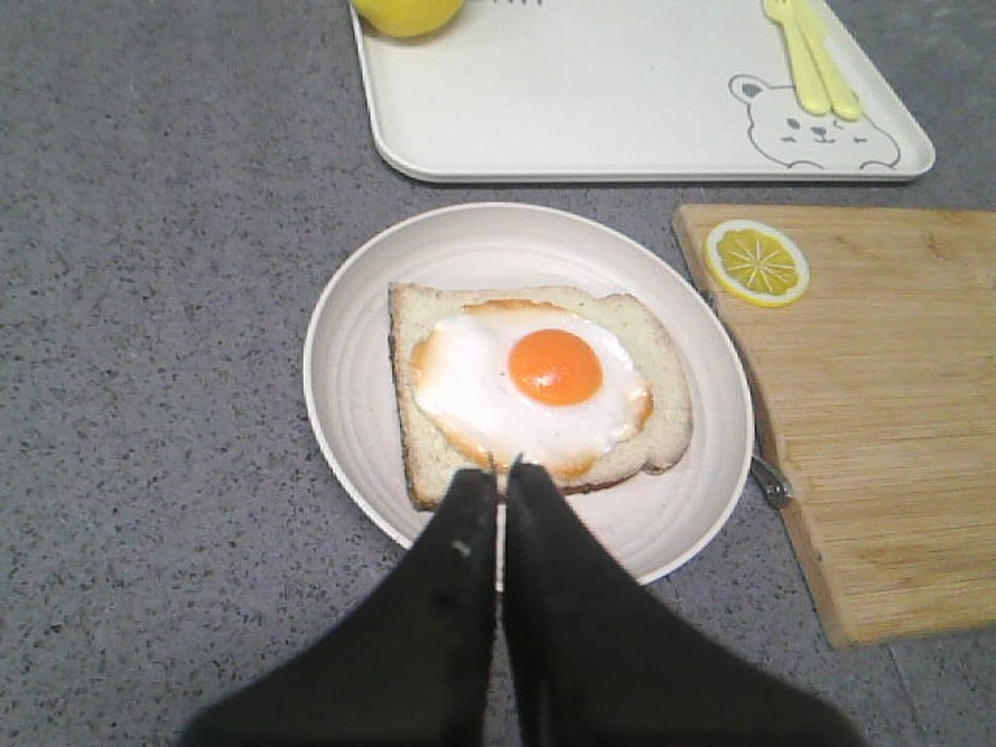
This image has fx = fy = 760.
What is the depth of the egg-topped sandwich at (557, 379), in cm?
35.7
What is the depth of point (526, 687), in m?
0.092
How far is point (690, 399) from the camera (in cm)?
35.8
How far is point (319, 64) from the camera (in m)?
0.459
